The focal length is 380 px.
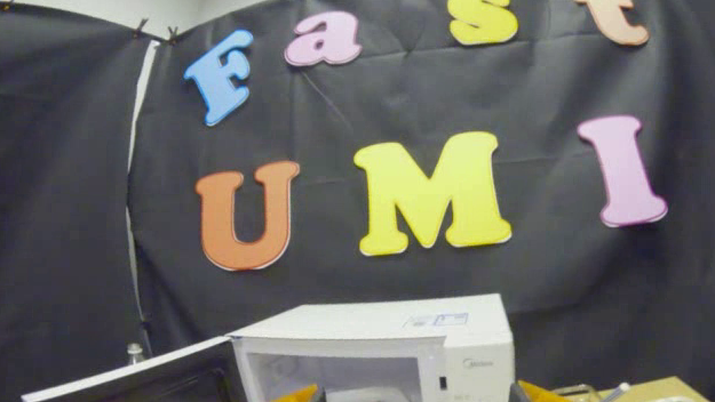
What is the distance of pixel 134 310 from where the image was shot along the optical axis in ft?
2.921

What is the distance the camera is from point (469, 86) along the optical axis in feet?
2.729

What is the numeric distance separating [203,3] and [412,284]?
6.001ft

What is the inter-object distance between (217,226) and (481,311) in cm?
70.6

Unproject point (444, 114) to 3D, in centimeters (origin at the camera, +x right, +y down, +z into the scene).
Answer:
(20.2, -24.0, 84.1)

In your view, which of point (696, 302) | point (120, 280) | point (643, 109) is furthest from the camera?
point (120, 280)

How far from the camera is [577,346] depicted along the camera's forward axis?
619 millimetres

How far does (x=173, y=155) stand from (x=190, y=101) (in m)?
0.203

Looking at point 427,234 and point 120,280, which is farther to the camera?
point 120,280

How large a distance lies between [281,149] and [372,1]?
584 millimetres

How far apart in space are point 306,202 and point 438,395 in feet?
1.994

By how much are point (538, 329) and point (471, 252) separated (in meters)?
0.242

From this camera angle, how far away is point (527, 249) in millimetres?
706

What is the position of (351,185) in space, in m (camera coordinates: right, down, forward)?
(-0.014, -0.042, 0.874)

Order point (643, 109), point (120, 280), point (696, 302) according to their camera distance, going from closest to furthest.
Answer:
point (696, 302) → point (643, 109) → point (120, 280)

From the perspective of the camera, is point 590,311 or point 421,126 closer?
point 590,311

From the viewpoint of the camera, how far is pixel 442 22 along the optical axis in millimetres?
890

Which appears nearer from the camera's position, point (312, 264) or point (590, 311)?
point (590, 311)

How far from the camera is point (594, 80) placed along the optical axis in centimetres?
72.0

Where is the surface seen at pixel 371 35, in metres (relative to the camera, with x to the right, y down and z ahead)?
(0.024, -0.538, 0.948)

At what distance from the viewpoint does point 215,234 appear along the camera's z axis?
922 millimetres

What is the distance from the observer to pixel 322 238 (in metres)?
0.865

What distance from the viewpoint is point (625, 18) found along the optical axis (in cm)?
70.4
